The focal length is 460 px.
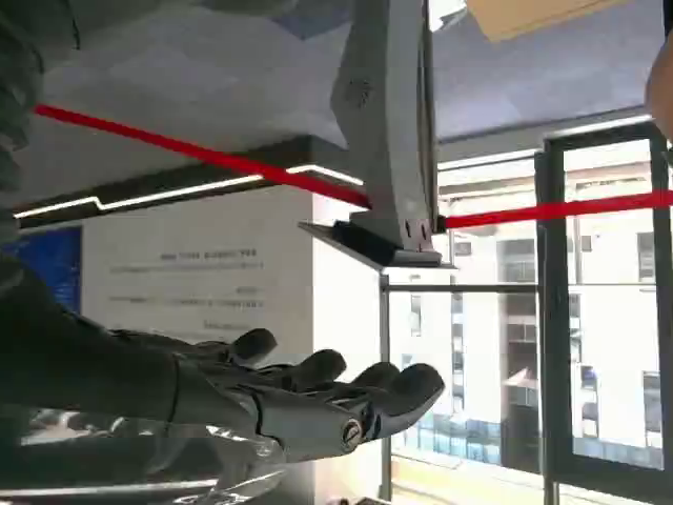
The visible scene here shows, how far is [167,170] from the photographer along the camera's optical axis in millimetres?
4081

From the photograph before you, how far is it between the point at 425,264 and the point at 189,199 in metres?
3.07

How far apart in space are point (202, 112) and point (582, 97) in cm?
225.1

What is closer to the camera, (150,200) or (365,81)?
(365,81)

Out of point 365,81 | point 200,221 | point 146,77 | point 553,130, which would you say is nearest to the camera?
point 365,81

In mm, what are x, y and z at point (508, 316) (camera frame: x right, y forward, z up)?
(1316, 3513, -489)

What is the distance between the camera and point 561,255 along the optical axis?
315.1cm

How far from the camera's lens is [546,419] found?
3137 mm

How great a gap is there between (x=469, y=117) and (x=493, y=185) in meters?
1.15

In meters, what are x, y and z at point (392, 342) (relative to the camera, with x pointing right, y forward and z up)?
(0.492, 4.015, -0.792)

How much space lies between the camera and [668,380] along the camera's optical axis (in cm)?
285.8

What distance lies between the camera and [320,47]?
2060 mm

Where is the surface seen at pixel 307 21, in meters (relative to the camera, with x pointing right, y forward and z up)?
(-0.119, 1.850, 0.941)

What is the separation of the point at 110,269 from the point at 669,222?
467.5 cm

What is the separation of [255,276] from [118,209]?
2034 millimetres

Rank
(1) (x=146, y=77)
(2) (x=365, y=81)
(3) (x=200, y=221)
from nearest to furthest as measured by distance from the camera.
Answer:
(2) (x=365, y=81)
(1) (x=146, y=77)
(3) (x=200, y=221)

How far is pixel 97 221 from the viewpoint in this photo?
473.0 cm

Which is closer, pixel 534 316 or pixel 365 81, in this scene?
pixel 365 81

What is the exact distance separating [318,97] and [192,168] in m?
1.75

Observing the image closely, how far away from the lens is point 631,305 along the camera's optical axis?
119.71 inches

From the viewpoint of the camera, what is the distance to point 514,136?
317.3 cm

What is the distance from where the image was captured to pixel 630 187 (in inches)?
128.74

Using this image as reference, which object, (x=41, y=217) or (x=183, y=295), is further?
(x=41, y=217)
